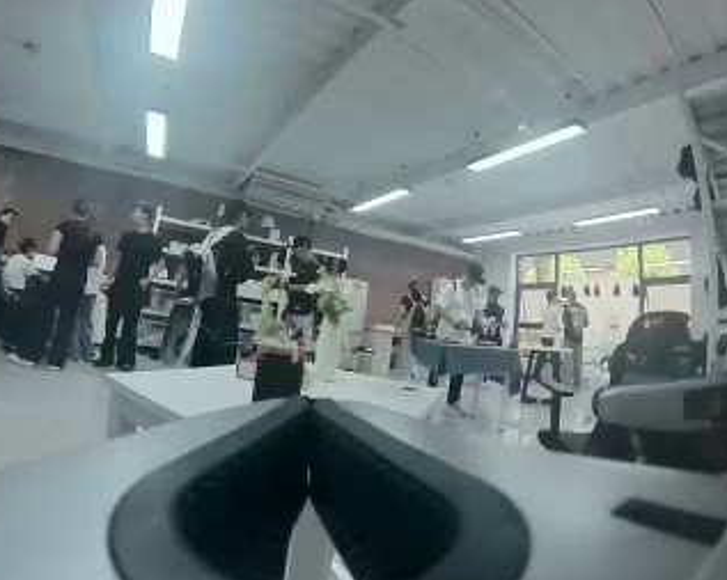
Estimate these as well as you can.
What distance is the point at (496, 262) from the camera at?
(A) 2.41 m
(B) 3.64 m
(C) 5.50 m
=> (C) 5.50 m
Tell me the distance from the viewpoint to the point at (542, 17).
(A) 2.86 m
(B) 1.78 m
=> (B) 1.78 m
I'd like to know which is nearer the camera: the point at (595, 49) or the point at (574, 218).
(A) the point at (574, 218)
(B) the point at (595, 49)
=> (B) the point at (595, 49)
